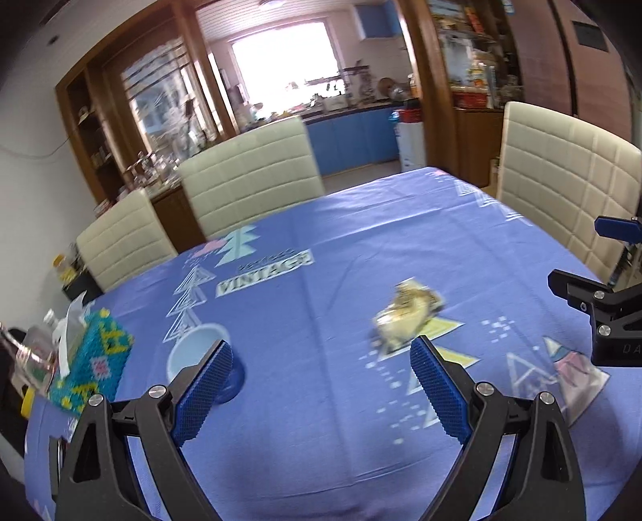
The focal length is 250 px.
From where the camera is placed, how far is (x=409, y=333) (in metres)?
0.23

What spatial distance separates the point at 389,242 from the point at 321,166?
2.83m

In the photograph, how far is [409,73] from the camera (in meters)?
2.56

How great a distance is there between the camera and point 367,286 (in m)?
0.31

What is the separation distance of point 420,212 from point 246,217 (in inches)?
19.93

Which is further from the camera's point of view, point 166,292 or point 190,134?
point 190,134

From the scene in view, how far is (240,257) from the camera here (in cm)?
45.3

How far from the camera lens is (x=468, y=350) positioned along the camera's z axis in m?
0.21

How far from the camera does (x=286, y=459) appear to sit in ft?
0.57

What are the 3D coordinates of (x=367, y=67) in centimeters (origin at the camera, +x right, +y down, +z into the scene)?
(65.0, -285.5, 251.3)

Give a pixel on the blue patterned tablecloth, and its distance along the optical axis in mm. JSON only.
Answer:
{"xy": [321, 280], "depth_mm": 344}

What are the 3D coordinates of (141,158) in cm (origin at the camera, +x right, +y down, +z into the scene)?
(-120.0, -76.4, 118.6)

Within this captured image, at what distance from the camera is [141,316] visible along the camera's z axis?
0.40m

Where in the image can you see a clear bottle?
(38, 353)

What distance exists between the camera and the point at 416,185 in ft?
1.62

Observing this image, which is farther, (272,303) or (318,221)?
(318,221)

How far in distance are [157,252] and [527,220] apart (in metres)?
1.00

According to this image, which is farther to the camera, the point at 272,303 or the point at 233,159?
the point at 233,159

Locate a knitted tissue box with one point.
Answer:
(94,357)

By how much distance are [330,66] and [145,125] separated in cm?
252.9
